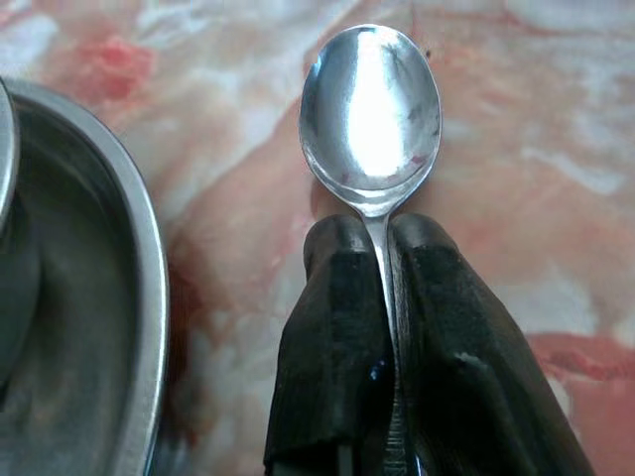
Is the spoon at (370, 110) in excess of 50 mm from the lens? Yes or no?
yes
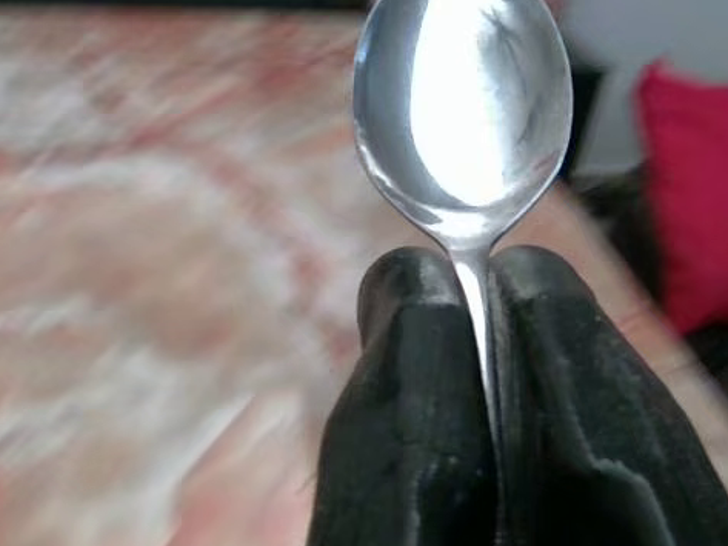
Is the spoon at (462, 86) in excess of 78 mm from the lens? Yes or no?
yes
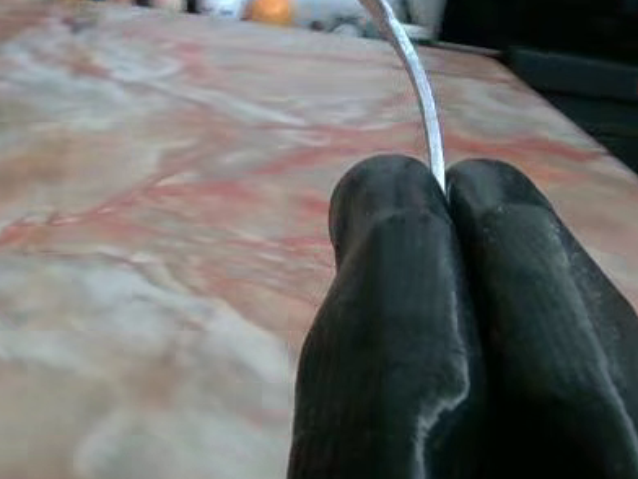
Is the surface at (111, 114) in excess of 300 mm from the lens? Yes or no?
yes
